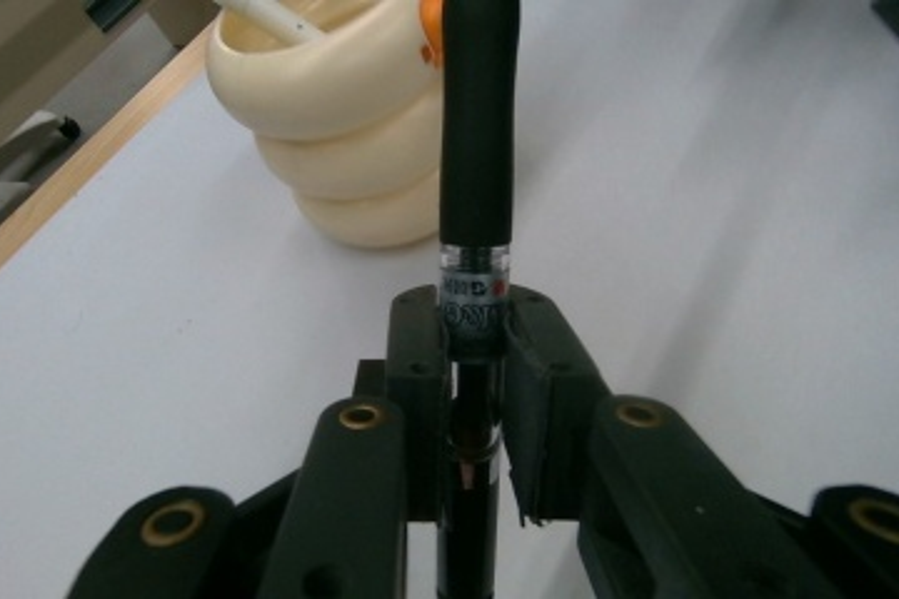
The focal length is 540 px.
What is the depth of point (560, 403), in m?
0.08
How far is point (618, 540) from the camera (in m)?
0.07
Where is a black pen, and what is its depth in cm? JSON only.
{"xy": [473, 477], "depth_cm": 9.2}
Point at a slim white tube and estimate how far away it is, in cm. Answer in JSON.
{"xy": [285, 26], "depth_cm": 20.6}
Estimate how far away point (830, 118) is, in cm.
21.1
